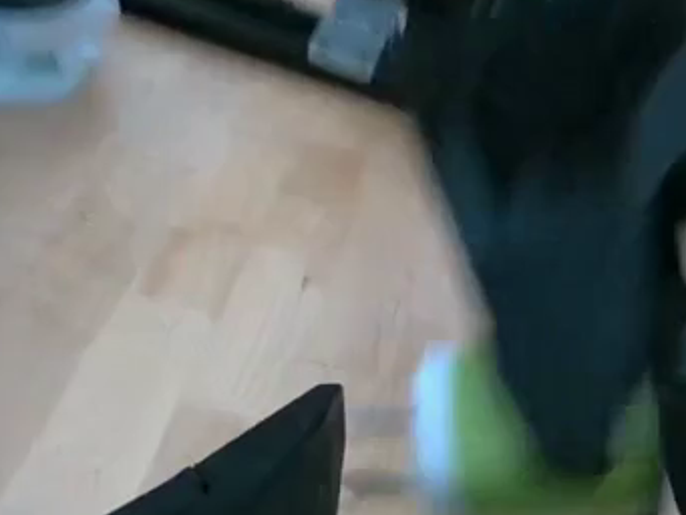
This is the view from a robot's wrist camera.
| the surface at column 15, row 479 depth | 0.27 metres |
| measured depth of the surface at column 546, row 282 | 0.09 metres |
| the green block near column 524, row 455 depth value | 0.10 metres |
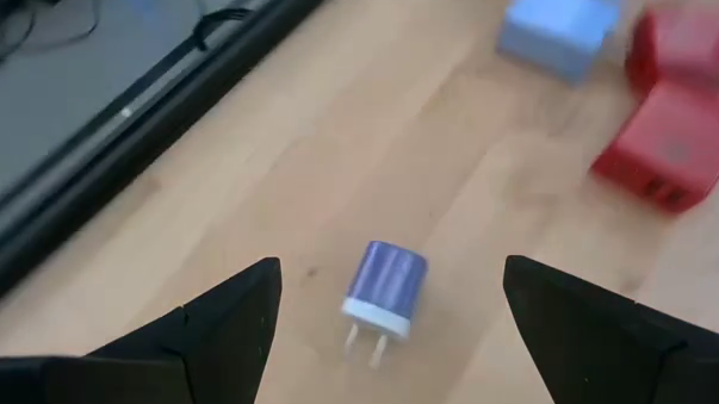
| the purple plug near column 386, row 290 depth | 0.16 metres |
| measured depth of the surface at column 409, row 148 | 0.22 metres |
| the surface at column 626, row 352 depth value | 0.07 metres |
